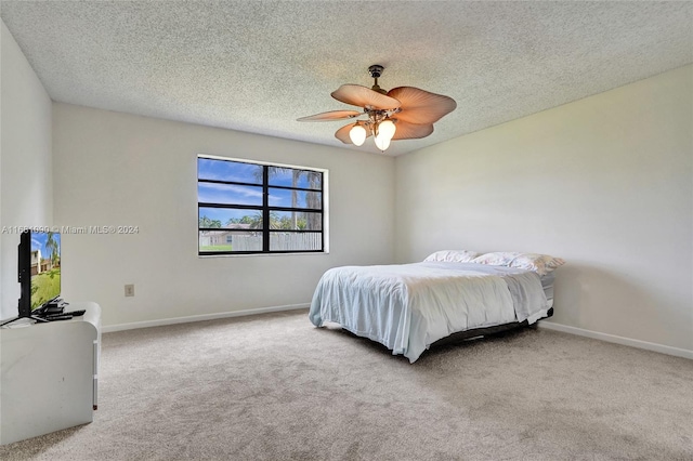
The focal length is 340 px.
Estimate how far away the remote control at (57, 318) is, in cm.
188.5
